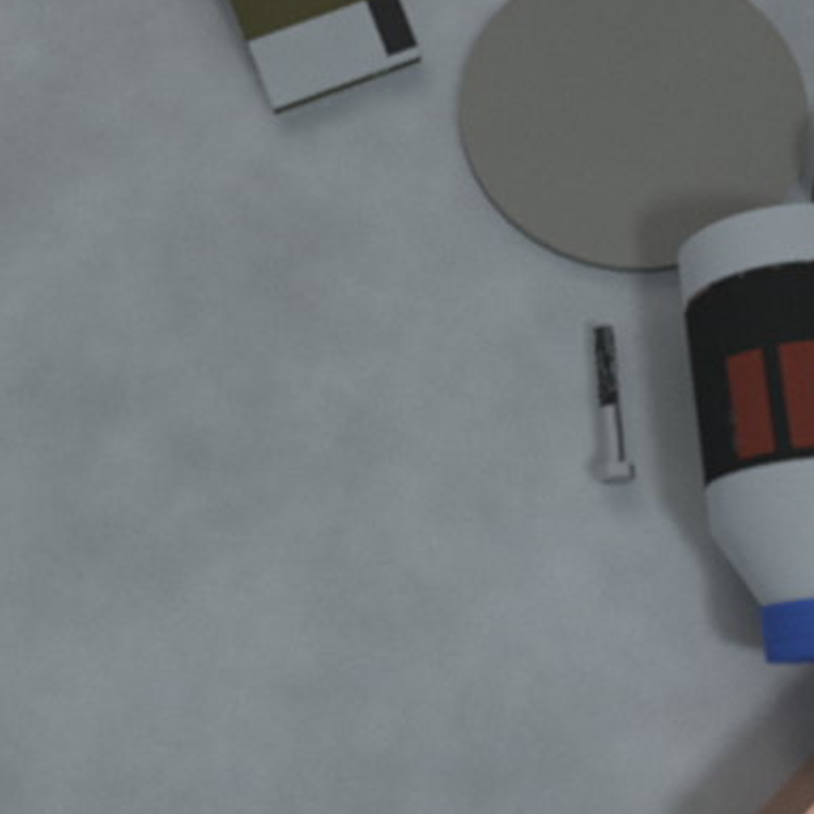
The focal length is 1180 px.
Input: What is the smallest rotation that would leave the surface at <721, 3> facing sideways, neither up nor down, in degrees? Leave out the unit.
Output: 90
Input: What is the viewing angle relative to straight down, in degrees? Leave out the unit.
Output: 17
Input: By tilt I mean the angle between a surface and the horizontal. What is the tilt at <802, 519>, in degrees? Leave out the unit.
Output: 35
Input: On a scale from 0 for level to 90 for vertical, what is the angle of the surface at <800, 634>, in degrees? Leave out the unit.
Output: 41
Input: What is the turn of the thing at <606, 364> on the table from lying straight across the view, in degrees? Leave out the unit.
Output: 88
